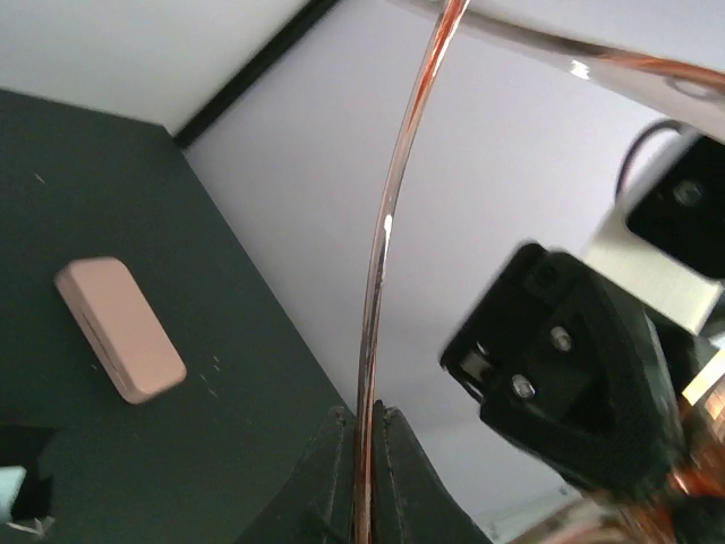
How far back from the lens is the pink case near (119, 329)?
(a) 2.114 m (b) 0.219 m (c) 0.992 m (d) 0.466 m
d

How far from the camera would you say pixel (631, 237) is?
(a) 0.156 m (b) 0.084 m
a

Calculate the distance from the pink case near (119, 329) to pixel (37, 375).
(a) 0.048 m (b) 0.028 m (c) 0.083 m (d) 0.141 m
c

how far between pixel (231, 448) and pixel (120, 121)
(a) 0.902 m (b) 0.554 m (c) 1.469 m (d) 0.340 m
b

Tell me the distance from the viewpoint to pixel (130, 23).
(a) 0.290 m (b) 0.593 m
b

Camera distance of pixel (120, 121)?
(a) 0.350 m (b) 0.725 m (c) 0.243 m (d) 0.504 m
b

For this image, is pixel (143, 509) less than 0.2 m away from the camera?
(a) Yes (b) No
b

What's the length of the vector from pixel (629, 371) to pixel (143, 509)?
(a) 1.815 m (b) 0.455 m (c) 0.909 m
b

